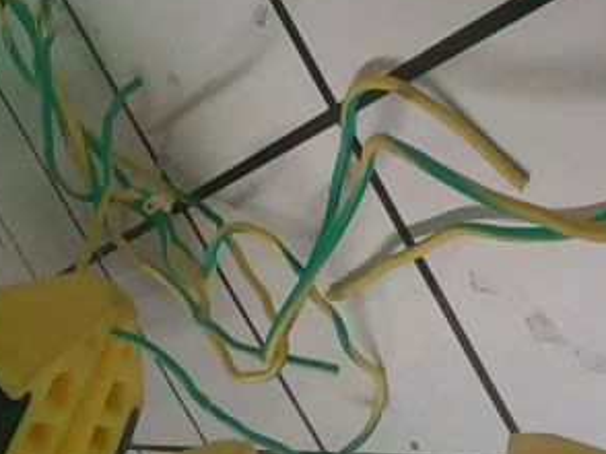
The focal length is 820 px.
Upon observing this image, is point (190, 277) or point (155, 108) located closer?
point (155, 108)

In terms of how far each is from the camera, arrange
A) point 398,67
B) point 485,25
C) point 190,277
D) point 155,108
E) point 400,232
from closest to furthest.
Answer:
point 485,25
point 398,67
point 400,232
point 155,108
point 190,277

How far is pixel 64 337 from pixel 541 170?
12.4cm

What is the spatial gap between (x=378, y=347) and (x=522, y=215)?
3.19 inches

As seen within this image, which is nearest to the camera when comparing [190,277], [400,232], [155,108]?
[400,232]

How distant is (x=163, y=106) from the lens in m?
0.256

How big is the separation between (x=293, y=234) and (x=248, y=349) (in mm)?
70

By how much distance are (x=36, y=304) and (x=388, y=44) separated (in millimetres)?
113

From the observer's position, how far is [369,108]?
18.5cm

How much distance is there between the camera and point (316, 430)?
0.932 feet

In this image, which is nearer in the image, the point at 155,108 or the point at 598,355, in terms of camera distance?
the point at 598,355

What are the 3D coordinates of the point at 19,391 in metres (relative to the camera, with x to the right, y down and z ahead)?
(-0.066, 0.038, 0.197)

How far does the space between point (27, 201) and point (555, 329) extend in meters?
0.291

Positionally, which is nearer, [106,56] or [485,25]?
[485,25]

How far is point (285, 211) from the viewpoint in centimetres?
23.3

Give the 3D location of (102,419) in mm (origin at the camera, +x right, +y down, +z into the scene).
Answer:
(-54, 52, 230)

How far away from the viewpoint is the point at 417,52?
166 mm

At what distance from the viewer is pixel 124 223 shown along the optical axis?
0.322 m

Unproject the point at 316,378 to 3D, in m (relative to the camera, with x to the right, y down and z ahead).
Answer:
(0.005, 0.049, 0.266)

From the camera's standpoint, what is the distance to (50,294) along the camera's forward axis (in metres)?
0.218

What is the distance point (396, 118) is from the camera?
18.0cm

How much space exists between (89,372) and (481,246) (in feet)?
0.350

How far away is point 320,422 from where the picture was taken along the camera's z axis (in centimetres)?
27.8
